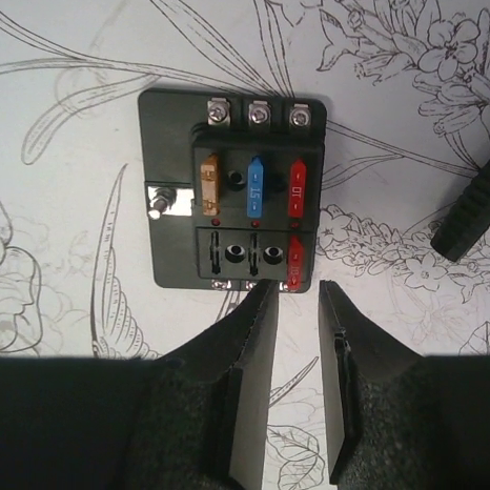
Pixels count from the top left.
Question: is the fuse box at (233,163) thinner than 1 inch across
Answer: No.

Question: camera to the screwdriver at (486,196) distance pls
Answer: Approximately 6.4 inches.

